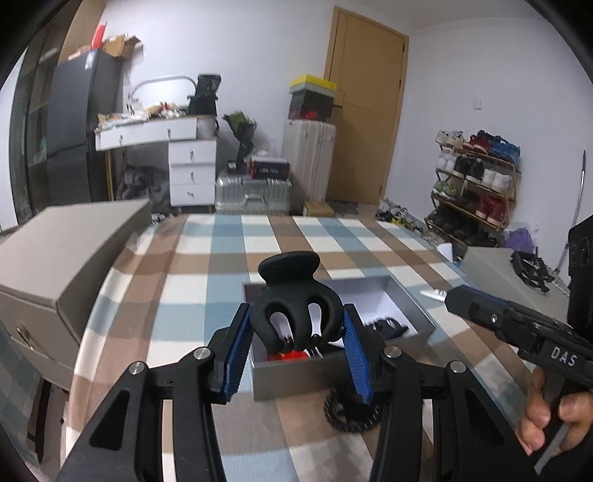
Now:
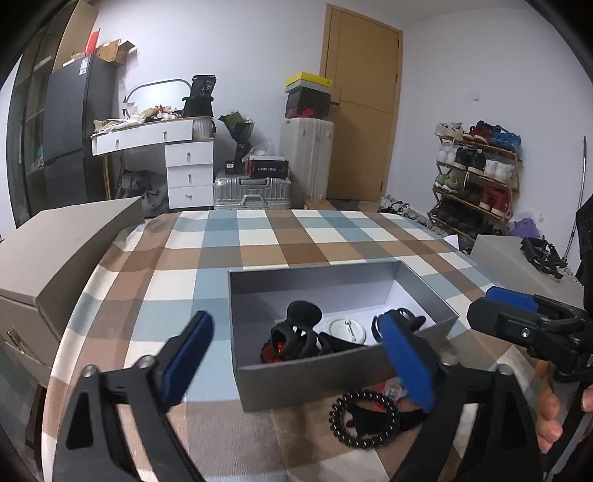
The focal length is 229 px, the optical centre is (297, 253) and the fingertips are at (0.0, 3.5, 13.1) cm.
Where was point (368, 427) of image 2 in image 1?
[356, 416]
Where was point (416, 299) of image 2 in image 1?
[402, 310]
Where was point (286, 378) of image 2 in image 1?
[294, 373]
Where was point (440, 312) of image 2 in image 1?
[420, 322]
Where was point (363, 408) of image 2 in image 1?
[355, 400]
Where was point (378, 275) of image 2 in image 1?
[371, 287]
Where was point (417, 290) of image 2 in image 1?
[402, 301]
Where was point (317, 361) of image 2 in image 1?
[321, 360]
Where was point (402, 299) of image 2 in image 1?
[389, 309]
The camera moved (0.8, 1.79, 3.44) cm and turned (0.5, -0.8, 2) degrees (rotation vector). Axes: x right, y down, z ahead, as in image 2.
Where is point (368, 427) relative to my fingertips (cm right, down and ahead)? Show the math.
Same point in image 1: (356, 416)
Lens distortion: too large to triangulate
Estimated depth ≈ 12.3 cm
Right of the camera ≈ 5.1 cm
Down from the camera ≈ 12.5 cm
From the fingertips = (right, down, depth) − fingertips = (5.1, 12.5, 12.3) − (0.0, 3.5, 13.1) = (5.1, 9.0, -0.8) cm
Would the fingertips close on that exact spot? no
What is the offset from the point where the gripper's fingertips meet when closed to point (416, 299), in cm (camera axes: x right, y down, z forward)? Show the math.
Same point in image 1: (402, 310)
Lens distortion: significant, but it mostly cancels in the depth
Without the rotation = (402, 310) rotated by (-0.5, 0.8, -2) degrees = (408, 309)
Parallax in y = 309 − 299 = 10 px
Pixels from centre = 309 − 253 = 56 px
Depth = (focal length × move down − pixels from centre × move ahead) / parallax = (229 × 1.79 − 56 × 3.44) / 10 = (409.91 − 192.64) / 10 = 217.27 / 10 = 21.7 cm
Right of the camera ≈ 12.8 cm
Down from the camera ≈ 4.9 cm
From the fingertips = (right, down, depth) − fingertips = (12.8, 4.9, 21.7) − (0.0, 3.5, 13.1) = (12.8, 1.4, 8.6) cm
Would the fingertips close on that exact spot? no
